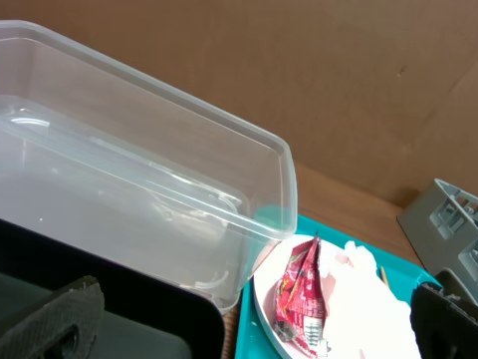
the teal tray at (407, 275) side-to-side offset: 21.4 cm right.
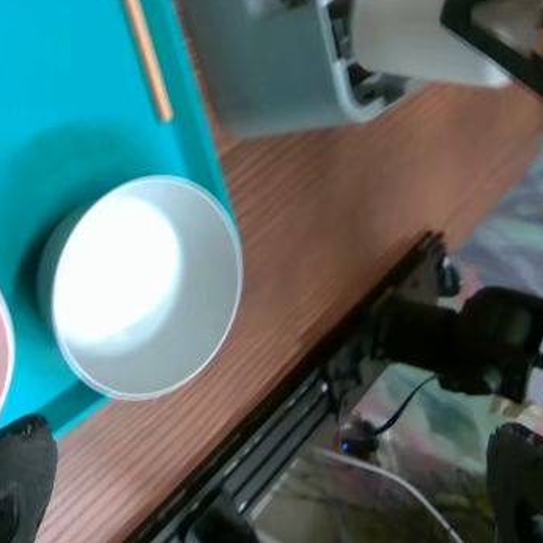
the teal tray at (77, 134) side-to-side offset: 10.8 cm left.
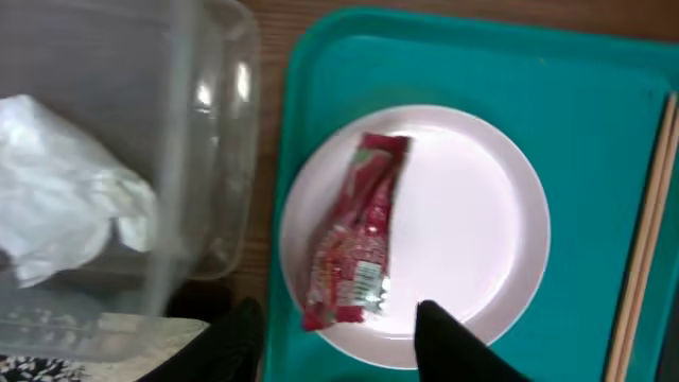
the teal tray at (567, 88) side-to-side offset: 16.6 cm right.
